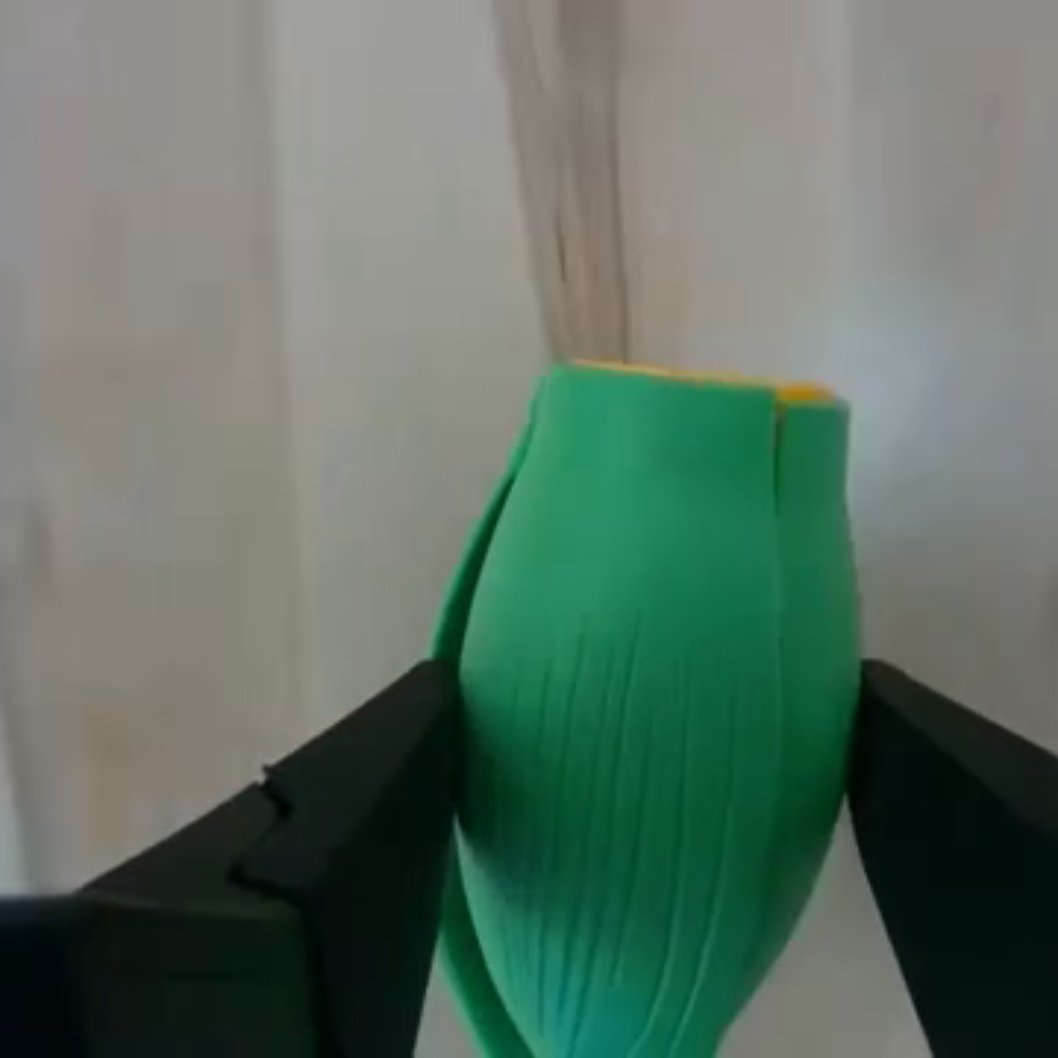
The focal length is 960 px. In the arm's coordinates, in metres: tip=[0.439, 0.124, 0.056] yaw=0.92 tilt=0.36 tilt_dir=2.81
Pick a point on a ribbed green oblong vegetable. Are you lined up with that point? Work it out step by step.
Ribbed green oblong vegetable: pixel (648, 706)
Where the gripper would land: (648, 704)
Error right in the image ≈ 0.000 m
Error up in the image ≈ 0.003 m
Image right, in the arm's axes = (cos(yaw), sin(yaw)) = (cos(0.92), sin(0.92)) = (0.606, 0.796)
Image up, in the arm's axes = (-sin(yaw), cos(yaw)) = (-0.796, 0.606)
Move = error right × image right + error up × image up = 0.000 × (0.606, 0.796) + 0.003 × (-0.796, 0.606) = (-0.002, 0.002) m
Goal = tip + move = (0.439, 0.124) + (-0.002, 0.002) = (0.437, 0.126) m
Length of the move = √((-0.002)² + 0.002²) = 0.003 m
Lined up (within 0.02 m)? 0.003 < 0.02, so yes
